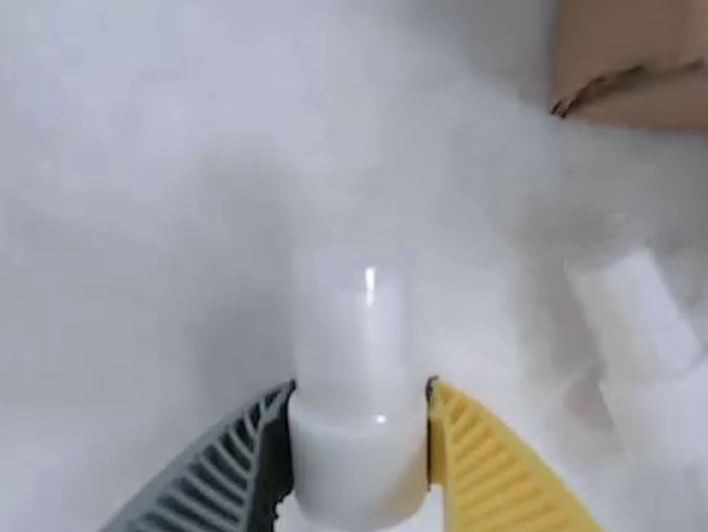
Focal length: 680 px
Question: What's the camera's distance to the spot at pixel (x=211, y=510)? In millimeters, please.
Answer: 93 mm

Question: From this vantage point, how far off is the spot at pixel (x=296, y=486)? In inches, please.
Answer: 4.5 in

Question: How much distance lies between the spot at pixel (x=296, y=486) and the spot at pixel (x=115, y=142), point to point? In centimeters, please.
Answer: 7.4 cm

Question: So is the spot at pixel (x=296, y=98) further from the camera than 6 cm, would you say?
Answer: yes

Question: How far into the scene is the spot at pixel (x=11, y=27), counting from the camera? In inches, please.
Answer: 5.3 in

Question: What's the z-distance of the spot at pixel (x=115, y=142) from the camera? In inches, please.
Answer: 5.3 in

